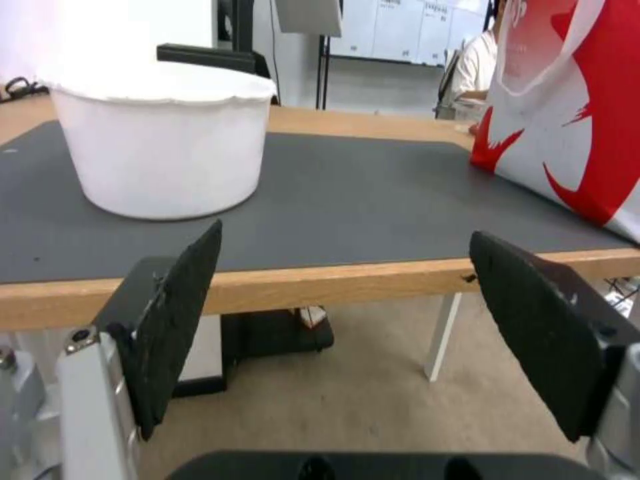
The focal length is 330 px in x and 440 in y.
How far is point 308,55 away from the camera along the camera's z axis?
3.04m

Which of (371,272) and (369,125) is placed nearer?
(371,272)

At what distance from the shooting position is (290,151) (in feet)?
1.82

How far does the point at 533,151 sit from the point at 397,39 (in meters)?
2.93

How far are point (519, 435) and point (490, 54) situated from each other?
1.83 meters

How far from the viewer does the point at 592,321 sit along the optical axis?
8.1cm

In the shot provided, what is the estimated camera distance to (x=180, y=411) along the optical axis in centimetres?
108.3

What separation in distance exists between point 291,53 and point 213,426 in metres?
2.62

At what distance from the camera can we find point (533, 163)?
48.6 cm

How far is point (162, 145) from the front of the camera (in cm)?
29.7

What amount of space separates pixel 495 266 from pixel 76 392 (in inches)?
4.84

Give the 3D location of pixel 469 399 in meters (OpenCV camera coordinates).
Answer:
(0.585, 0.459, 1.256)

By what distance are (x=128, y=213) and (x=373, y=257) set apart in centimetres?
24.6

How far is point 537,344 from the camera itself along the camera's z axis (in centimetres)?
9.6

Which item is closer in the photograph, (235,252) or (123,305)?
(123,305)

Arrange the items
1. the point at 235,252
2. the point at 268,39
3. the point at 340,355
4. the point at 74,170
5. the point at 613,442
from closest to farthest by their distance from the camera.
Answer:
1. the point at 613,442
2. the point at 235,252
3. the point at 74,170
4. the point at 340,355
5. the point at 268,39

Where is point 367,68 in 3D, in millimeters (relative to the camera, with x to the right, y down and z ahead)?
(479, -1293, 3228)

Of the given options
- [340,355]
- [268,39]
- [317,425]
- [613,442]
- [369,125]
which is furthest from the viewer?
[268,39]

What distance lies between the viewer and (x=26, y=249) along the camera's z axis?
27.6 cm

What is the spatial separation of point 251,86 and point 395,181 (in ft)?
0.76

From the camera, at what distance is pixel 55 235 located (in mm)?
298

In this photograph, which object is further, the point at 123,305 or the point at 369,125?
the point at 369,125

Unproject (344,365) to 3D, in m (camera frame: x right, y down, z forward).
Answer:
(0.104, 0.376, 1.319)
